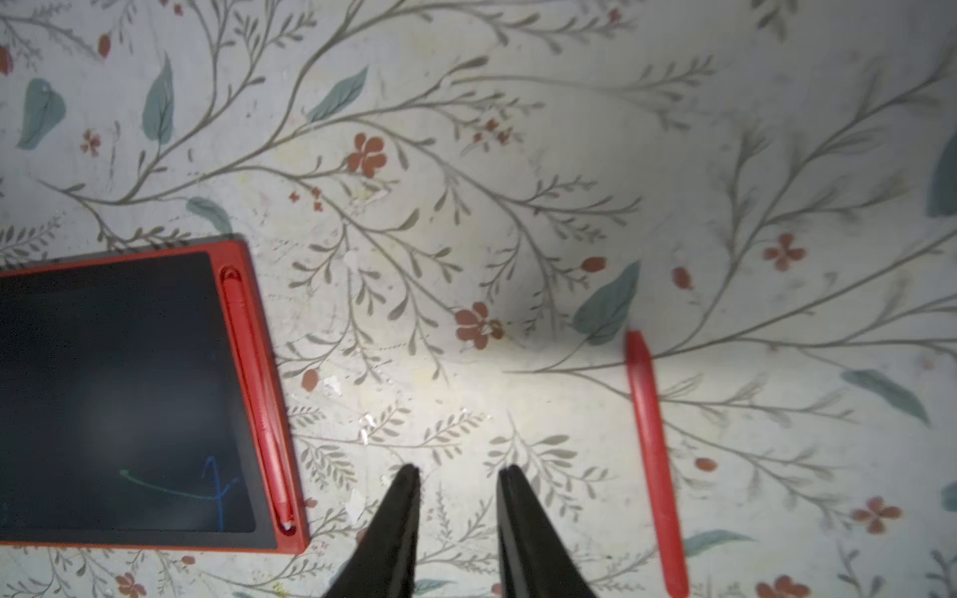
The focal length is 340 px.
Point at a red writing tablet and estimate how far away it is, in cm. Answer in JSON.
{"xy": [147, 445], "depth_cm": 16.4}
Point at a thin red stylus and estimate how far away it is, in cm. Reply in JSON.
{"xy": [636, 350], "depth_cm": 12.6}
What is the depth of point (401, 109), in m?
0.124
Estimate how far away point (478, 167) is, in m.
0.124
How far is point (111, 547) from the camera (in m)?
0.182
